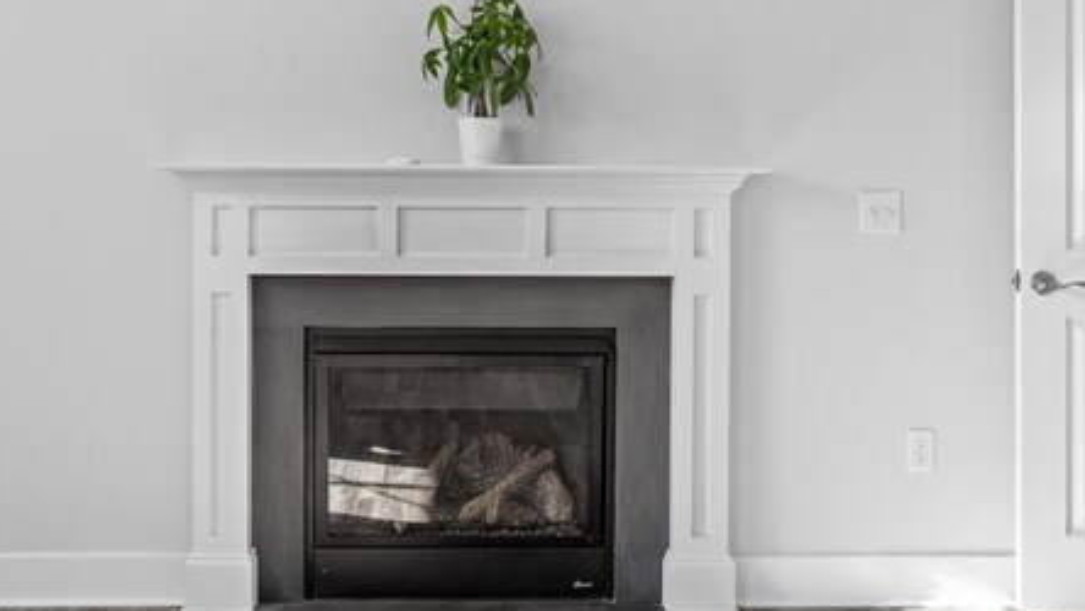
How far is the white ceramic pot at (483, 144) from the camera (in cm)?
330.3
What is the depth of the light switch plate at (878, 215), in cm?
347.1
